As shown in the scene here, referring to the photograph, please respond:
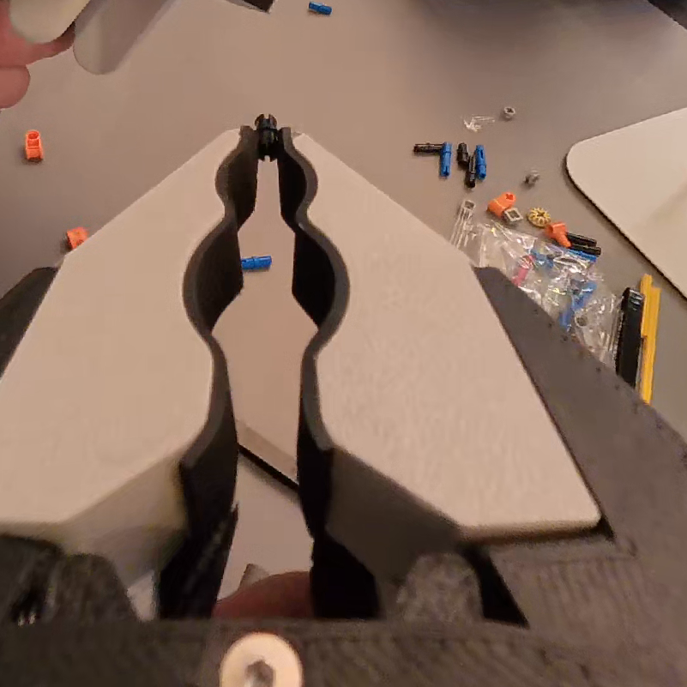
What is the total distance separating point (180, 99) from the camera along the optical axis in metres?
0.371

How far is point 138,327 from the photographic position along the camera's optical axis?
3.29 inches

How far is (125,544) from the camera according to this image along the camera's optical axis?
0.070 meters

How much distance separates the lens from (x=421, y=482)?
7.3cm

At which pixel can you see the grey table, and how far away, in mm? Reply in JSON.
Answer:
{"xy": [382, 21], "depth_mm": 448}

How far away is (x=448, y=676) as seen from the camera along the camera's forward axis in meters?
0.057

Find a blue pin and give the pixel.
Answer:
(255, 264)

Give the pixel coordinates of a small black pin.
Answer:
[265,127]

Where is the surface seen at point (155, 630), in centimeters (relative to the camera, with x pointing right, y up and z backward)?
(-1.5, -2.1, -5.6)

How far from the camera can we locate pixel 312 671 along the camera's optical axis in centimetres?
5.7

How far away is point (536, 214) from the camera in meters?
0.379

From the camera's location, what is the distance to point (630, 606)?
0.218 ft
